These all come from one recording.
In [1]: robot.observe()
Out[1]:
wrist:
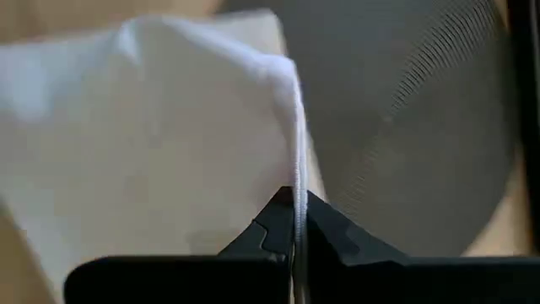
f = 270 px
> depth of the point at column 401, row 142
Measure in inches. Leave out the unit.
10.9
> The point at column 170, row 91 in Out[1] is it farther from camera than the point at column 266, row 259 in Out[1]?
yes
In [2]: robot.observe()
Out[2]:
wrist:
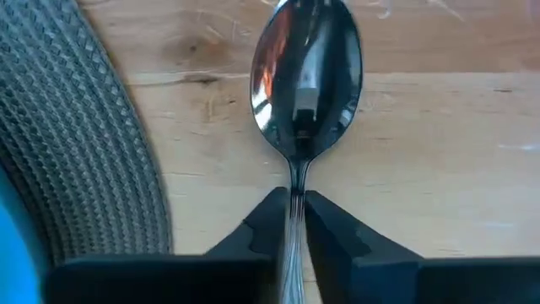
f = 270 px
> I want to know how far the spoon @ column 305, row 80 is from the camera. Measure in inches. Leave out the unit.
3.2
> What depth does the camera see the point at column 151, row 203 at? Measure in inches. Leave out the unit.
4.3
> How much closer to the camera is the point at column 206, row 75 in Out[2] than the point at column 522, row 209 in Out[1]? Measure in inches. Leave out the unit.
9.6
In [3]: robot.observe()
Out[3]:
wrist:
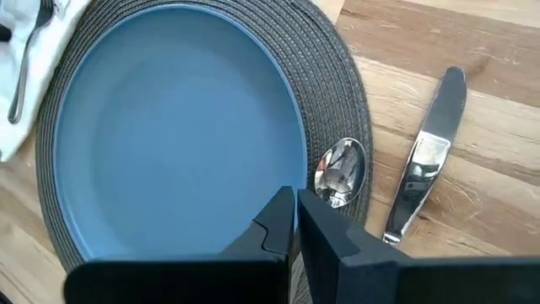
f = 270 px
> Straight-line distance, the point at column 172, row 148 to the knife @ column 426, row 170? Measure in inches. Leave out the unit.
8.2
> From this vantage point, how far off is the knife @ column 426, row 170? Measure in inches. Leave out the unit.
7.2
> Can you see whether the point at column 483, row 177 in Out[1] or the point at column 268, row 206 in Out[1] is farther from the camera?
point at column 483, row 177 in Out[1]
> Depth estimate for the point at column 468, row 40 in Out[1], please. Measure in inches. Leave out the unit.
11.3
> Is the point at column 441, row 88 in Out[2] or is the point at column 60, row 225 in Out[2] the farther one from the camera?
point at column 60, row 225 in Out[2]
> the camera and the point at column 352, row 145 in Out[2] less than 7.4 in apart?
yes
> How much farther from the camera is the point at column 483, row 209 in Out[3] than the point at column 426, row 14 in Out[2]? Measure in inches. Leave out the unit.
3.7
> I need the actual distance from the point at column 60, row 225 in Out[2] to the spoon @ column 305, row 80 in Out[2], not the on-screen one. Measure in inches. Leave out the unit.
4.7
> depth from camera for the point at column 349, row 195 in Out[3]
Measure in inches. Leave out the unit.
7.5
